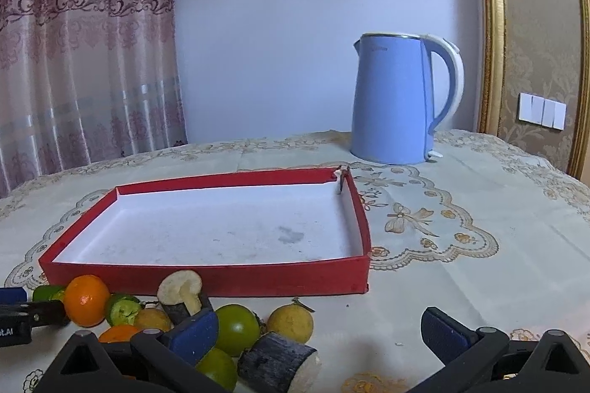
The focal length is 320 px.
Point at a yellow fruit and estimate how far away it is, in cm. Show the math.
Position in the image: (292, 320)
Endpoints: (271, 313), (312, 328)
Apparent size = √((312 − 271)² + (328 − 313)²) = 44 px
Real size ≈ 2.8 cm
Distance = focal length × real size ÷ apparent size = 320 × 2.8 ÷ 44 = 20.4 cm
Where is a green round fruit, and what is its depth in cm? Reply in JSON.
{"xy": [238, 324], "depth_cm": 17.9}
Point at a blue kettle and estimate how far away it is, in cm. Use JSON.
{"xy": [394, 121], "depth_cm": 49.3}
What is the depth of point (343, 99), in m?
1.093
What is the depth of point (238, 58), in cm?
109.6
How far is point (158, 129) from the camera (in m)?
1.223
